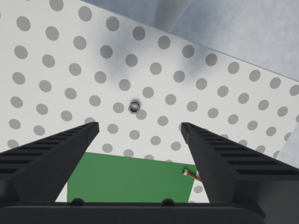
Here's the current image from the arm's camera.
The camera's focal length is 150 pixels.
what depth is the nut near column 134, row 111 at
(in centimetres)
21.9

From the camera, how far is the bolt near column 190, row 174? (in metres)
0.252

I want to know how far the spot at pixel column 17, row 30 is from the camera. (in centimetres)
18.9

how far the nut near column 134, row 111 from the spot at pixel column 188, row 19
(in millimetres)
925

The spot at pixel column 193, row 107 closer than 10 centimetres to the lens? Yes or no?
No.

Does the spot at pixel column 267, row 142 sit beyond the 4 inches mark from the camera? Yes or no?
Yes.

